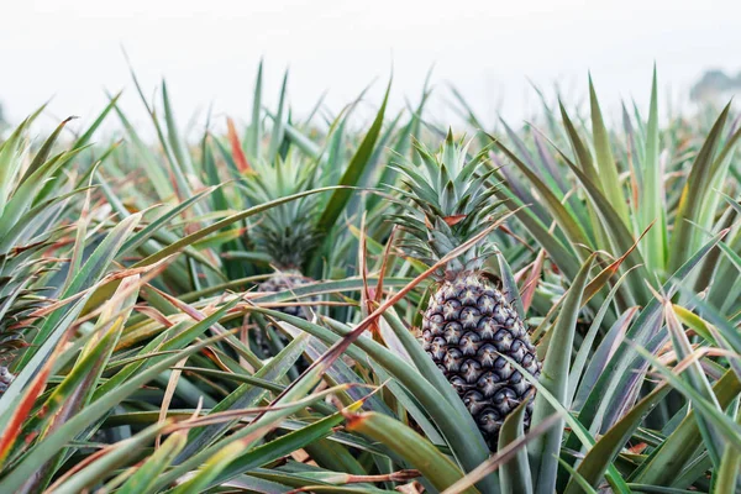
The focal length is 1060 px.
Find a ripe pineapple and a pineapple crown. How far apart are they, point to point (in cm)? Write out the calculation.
Ripe pineapple: at (466, 285), depth: about 106.9 cm
Pineapple crown: at (446, 205), depth: about 108.7 cm
Difference across the image: about 8.4 cm
Depth difference = 108.7 - 106.9 = 1.8 cm
Total distance = sqrt(difference across the image^2 + depth difference^2) = sqrt(8.4^2 + 1.8^2) = 8.6 cm
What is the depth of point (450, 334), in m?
1.05
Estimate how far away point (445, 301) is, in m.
1.07
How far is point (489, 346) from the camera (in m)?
1.04
